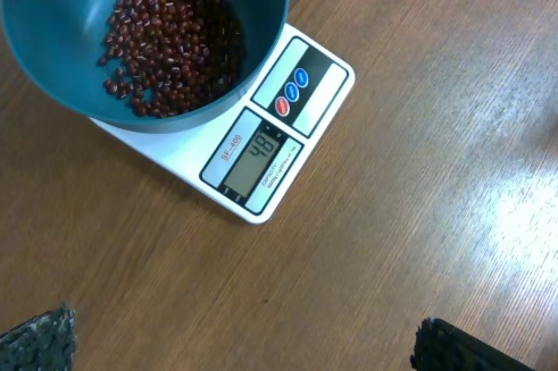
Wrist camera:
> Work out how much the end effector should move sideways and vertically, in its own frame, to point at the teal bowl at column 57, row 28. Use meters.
0.133 to the left, 0.070 up
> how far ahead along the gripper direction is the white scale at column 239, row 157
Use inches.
7.9
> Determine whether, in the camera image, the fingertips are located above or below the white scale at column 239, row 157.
below
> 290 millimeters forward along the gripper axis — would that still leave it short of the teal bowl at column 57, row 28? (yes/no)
no
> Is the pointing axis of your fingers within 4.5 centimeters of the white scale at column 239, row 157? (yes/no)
yes
